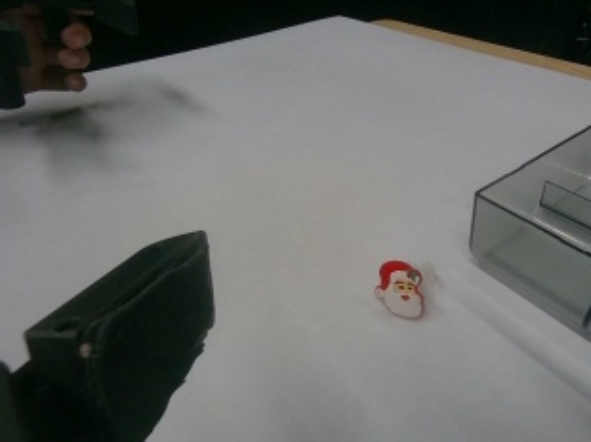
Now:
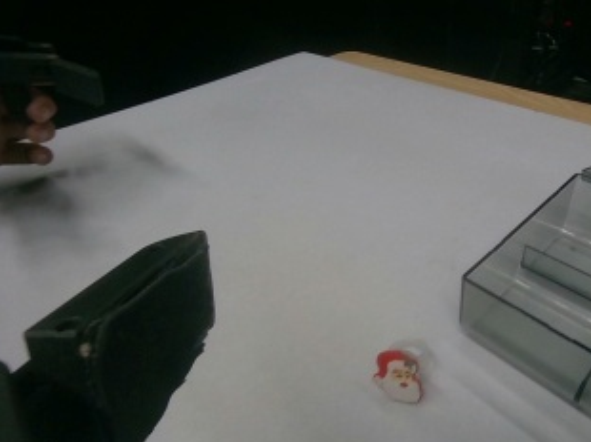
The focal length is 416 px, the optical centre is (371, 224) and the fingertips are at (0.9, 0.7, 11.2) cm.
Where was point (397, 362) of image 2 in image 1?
[400, 273]
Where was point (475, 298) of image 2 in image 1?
[489, 216]
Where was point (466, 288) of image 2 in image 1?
[478, 204]
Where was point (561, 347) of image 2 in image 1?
[575, 272]
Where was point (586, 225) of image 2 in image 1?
out of view
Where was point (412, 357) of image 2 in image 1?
[416, 268]
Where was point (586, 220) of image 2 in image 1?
out of view
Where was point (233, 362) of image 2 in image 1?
[238, 272]
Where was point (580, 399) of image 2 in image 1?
[588, 324]
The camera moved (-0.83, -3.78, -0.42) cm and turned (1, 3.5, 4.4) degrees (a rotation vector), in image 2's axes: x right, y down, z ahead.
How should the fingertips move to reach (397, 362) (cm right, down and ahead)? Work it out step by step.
Same point in image 1: (400, 273)
Lens distortion: small
With the camera's turn undone = (400, 273) rotated by (-1, -3.5, -4.4) degrees = (379, 279)
Parallax in y = 279 - 362 = -83 px
Pixels from centre = 279 - 224 = 55 px
Depth = (focal length * move down - pixels from centre * move ahead) / parallax = (416 * (-3.78) - 55 * (-0.42)) / (-83) = (-1572.48 - (-23.1)) / (-83) = -1549.38 / (-83) = 18.7 cm
Right of the camera = (x - centre x) * depth / focal length = (397 - 371) * 18.7 / 416 = 1.2 cm
Down from the camera = (y - centre y) * depth / focal length = (362 - 224) * 18.7 / 416 = 6.2 cm
Offset = (right, down, depth) - fingertips = (1.2, 6.2, 18.7) - (0.9, 0.7, 11.2) = (0.3, 5.5, 7.5) cm
Would the fingertips close on that exact spot? no
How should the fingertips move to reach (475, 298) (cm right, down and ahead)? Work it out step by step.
Same point in image 1: (489, 216)
Lens distortion: small
With the camera's turn undone = (489, 216) rotated by (-1, -3.5, -4.4) degrees = (461, 215)
Parallax in y = 215 - 298 = -83 px
Pixels from centre = 215 - 224 = -9 px
Depth = (focal length * move down - pixels from centre * move ahead) / parallax = (416 * (-3.78) - (-9) * (-0.42)) / (-83) = (-1572.48 - 3.78) / (-83) = -1576.26 / (-83) = 19.0 cm
Right of the camera = (x - centre x) * depth / focal length = (475 - 371) * 19.0 / 416 = 4.8 cm
Down from the camera = (y - centre y) * depth / focal length = (298 - 224) * 19.0 / 416 = 3.4 cm
Offset = (right, down, depth) - fingertips = (4.8, 3.4, 19.0) - (0.9, 0.7, 11.2) = (3.9, 2.7, 7.8) cm
Would the fingertips close on that exact spot? no
